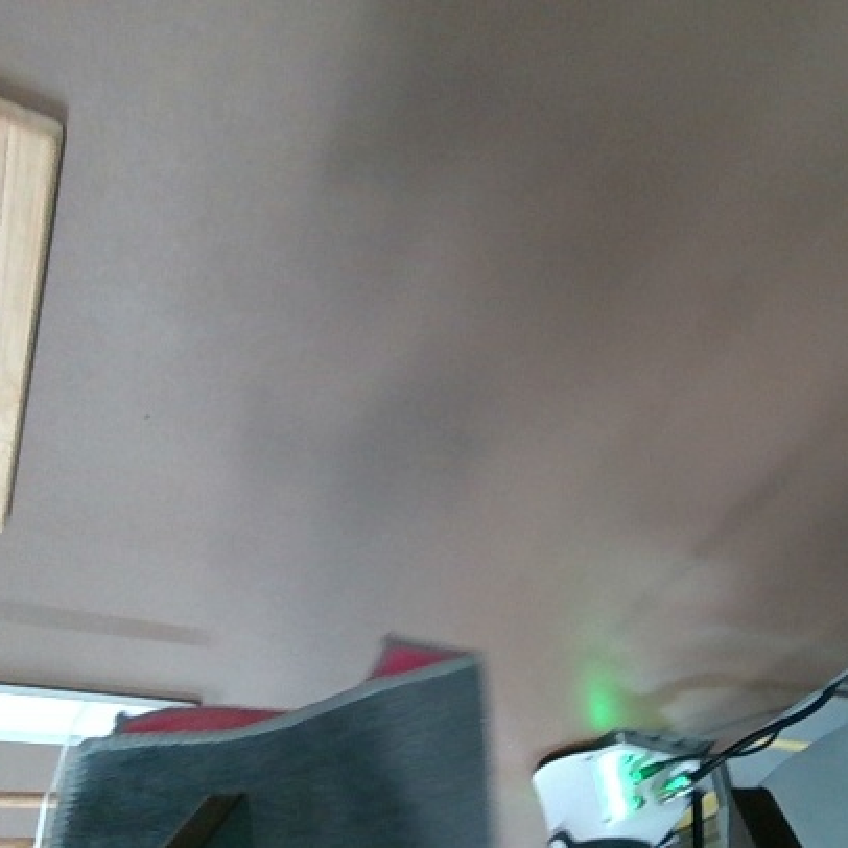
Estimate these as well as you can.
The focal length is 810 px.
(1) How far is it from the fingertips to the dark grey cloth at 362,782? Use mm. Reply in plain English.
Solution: Measured from the fingertips, the dark grey cloth at 362,782 is 58 mm away.
